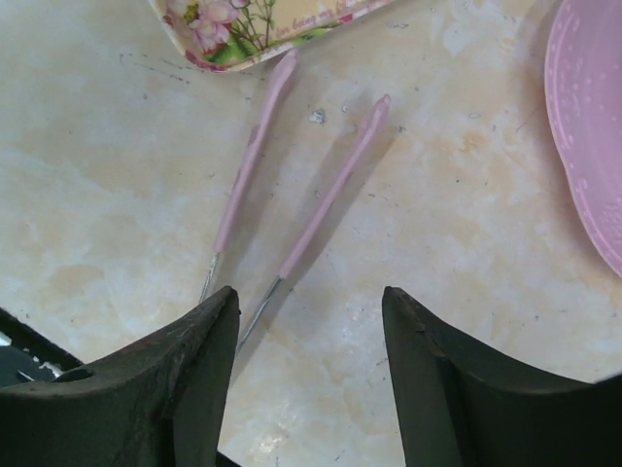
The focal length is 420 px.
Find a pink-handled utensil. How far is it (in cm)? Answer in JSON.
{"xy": [282, 73], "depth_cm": 18.6}
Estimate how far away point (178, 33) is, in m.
0.19
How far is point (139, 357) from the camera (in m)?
0.08
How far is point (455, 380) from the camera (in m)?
0.07
